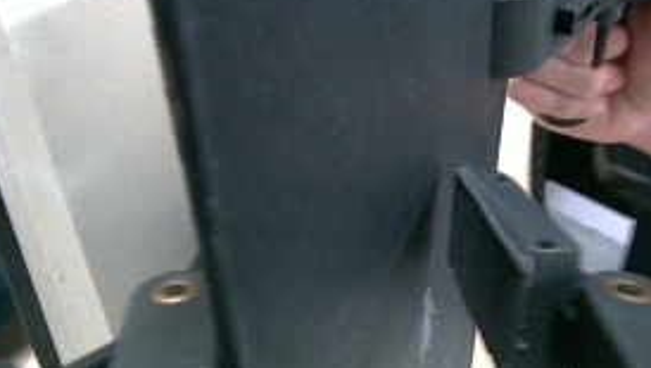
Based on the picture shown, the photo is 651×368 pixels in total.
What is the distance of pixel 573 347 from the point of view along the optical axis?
6.8cm

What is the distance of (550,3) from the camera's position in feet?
0.436

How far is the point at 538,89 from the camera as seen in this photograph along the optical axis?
22.9 centimetres

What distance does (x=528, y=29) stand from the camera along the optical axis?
0.134 meters

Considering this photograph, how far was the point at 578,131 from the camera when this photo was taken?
0.831 ft

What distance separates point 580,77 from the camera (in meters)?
0.215

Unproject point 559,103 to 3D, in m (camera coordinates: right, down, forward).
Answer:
(0.105, -0.036, 0.231)

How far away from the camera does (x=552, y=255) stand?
7.1cm

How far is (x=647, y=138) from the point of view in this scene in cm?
27.3

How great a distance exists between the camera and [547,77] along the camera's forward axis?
220 millimetres
